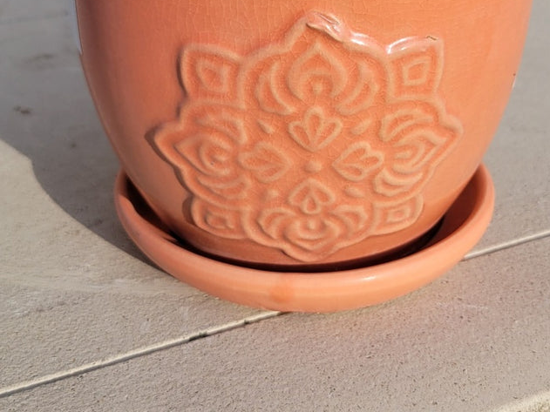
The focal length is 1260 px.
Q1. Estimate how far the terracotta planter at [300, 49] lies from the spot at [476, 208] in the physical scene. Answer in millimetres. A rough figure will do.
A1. Estimated: 125mm.

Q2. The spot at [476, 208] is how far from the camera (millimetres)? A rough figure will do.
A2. I'd say 473mm.

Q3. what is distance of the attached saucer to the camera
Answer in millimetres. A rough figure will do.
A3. The camera is 425mm from the attached saucer.

